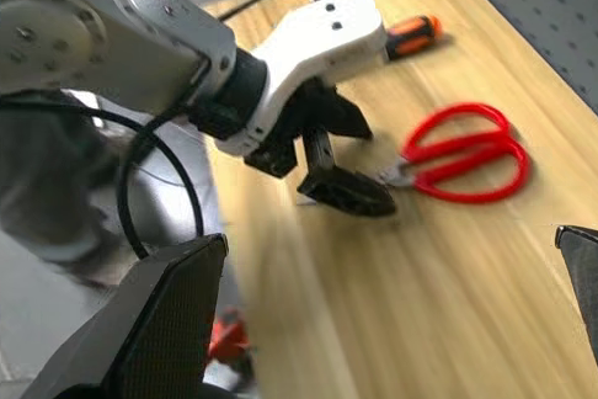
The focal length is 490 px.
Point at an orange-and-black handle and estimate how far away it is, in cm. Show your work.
Position in the image: (414, 33)
Opposite edges: (407, 20), (418, 50)
Apparent size = √((418 − 407)² + (50 − 20)²) = 32 px
Actual size ≈ 2.7 cm
Distance from the camera = focal length × actual size ÷ apparent size = 490 × 2.7 ÷ 32 = 41.3 cm
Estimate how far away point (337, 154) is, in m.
0.374
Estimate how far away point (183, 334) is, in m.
0.081
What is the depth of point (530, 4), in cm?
39.6
